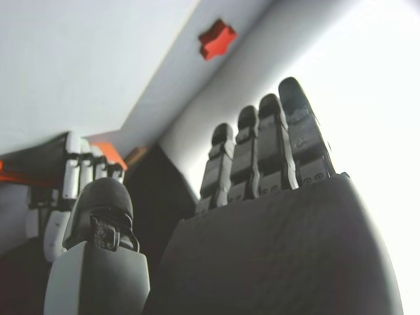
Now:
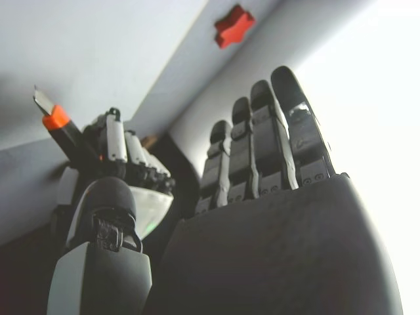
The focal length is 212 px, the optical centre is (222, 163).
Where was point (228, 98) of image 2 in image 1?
[218, 109]
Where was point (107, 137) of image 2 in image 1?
moved
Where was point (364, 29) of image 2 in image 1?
[340, 39]
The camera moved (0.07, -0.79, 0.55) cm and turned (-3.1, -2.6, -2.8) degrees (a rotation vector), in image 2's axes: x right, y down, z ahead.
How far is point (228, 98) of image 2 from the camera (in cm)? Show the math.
In image 1: (218, 109)
Lens distortion: small
Corrected for the turn = (218, 109) rotated by (3.1, 2.6, 2.8) degrees = (231, 97)
Parallax in x = 231 − 228 = 3 px, too small to triangulate
Depth ≈ 52.3 cm
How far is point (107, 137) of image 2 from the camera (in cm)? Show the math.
In image 1: it moved, so can't triangulate
Depth ≈ 17.4 cm
